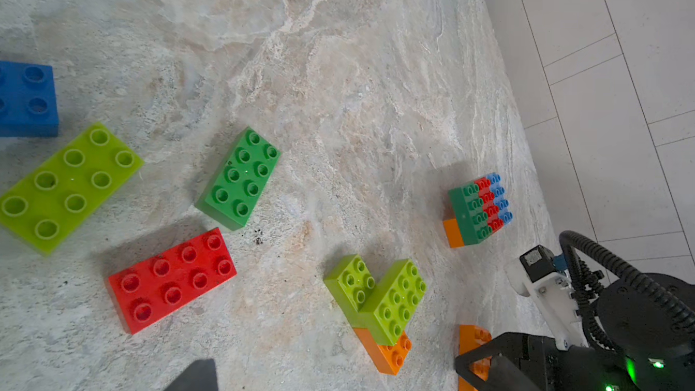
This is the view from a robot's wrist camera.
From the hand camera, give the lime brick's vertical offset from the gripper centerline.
up: 0.3 centimeters
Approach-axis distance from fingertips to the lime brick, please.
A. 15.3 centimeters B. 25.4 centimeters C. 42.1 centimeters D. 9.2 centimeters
D
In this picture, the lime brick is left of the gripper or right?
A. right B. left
B
